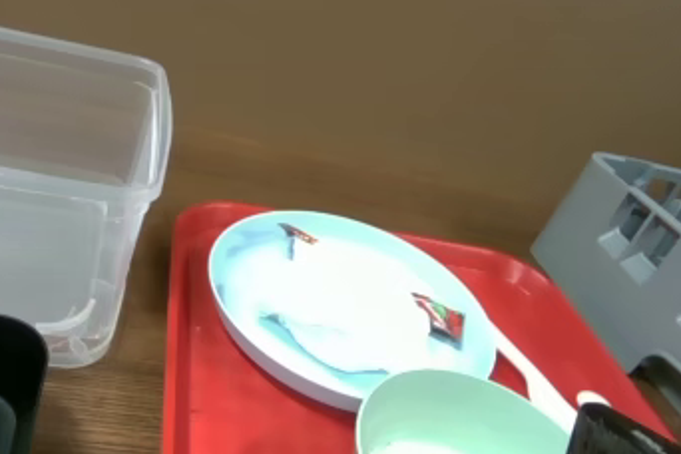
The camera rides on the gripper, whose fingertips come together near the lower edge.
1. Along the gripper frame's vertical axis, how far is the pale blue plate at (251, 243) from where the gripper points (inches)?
down by 6
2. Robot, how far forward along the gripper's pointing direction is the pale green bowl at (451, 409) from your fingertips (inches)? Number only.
7
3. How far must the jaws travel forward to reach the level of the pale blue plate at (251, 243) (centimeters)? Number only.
32
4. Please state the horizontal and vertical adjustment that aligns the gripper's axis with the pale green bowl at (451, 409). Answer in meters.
right by 0.10; down by 0.16
